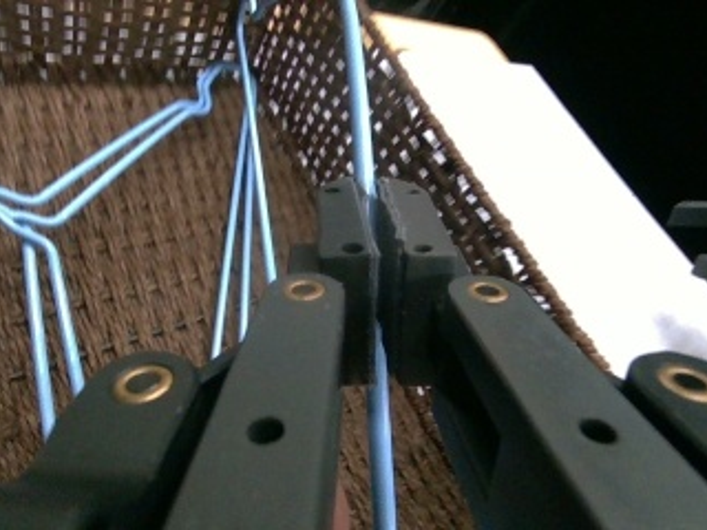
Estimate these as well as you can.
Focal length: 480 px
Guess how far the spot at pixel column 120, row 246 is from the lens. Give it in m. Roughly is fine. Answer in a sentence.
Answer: Relative to the camera, the spot at pixel column 120, row 246 sits at a depth of 0.25 meters.
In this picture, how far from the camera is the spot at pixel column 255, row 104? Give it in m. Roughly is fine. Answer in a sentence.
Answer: The depth of the spot at pixel column 255, row 104 is 0.36 meters.
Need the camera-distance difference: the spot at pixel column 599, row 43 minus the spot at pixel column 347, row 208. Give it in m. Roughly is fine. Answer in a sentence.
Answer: Depth-wise, the spot at pixel column 599, row 43 exceeds the spot at pixel column 347, row 208 by 1.23 meters.
